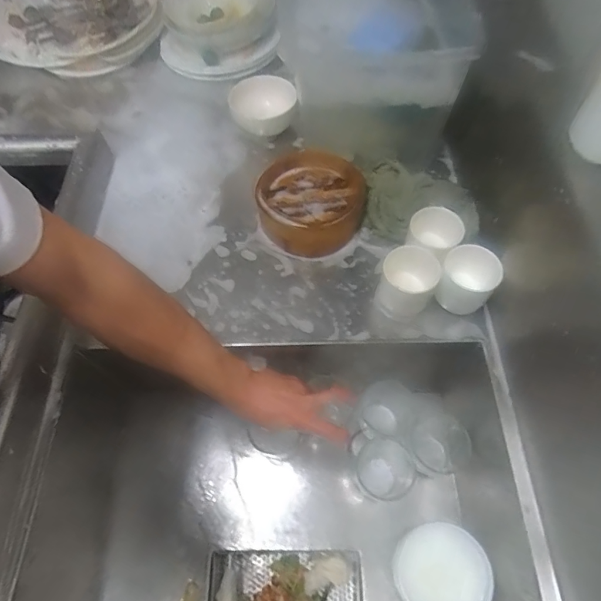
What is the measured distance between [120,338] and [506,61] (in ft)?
1.69

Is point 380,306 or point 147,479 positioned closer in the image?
point 380,306

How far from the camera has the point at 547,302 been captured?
507 mm

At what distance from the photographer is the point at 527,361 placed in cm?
54.3

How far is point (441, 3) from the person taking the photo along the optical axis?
703 millimetres

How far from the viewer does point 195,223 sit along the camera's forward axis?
654 mm

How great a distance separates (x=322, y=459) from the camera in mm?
800

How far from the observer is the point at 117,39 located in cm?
82.9

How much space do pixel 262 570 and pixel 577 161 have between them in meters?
0.66

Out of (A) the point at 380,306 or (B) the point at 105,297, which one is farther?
(A) the point at 380,306

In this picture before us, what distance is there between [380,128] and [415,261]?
0.22 metres

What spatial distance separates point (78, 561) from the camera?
57.9cm

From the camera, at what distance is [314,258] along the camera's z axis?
604mm

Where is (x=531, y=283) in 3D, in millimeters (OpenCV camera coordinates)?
(271, -20, 516)

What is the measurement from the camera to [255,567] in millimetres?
649

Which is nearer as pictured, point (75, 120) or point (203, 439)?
point (203, 439)

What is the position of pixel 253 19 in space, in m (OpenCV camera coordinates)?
(-0.086, -0.520, 0.814)

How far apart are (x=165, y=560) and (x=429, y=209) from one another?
0.59m

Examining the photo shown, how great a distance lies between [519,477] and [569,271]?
8.89 inches

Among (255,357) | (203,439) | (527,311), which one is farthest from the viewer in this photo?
(203,439)

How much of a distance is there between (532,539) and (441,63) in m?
0.54

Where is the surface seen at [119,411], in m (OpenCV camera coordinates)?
(-0.281, 0.172, 0.682)

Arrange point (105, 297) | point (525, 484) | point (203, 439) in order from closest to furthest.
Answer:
1. point (105, 297)
2. point (525, 484)
3. point (203, 439)
